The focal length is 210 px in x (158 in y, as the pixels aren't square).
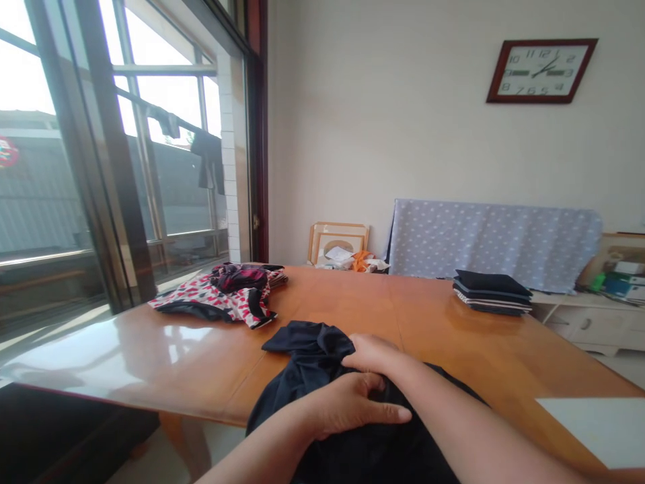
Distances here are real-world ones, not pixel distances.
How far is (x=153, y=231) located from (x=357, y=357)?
10.140ft

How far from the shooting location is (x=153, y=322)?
24.87 inches

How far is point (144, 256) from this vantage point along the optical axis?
0.88 meters

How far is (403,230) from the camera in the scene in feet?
4.75

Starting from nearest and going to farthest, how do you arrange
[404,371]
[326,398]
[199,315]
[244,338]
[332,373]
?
[326,398] → [404,371] → [332,373] → [244,338] → [199,315]

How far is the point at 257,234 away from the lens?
1.70 m

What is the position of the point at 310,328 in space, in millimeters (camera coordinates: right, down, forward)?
(-26, 277, 507)

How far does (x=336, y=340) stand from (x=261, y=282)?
37.8 cm

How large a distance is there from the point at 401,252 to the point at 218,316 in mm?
1263

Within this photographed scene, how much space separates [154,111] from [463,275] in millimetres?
2577

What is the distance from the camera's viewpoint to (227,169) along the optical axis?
1.57 metres

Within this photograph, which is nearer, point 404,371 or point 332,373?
point 404,371

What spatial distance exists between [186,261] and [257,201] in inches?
37.17

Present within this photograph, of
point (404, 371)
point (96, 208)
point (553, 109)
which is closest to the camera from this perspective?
point (404, 371)

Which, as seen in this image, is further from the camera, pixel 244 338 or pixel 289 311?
pixel 289 311

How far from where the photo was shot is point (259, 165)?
59.80 inches

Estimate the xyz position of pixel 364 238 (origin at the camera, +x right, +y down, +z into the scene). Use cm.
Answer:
(35.5, -3.8, 173.8)

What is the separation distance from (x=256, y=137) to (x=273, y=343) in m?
1.58

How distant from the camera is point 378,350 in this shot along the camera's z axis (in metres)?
0.35

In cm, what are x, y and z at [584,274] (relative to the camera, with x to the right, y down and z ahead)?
(204.2, 33.8, 147.9)

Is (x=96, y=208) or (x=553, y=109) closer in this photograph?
(x=96, y=208)

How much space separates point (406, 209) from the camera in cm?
140.8

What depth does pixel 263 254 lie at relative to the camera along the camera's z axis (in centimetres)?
177.1
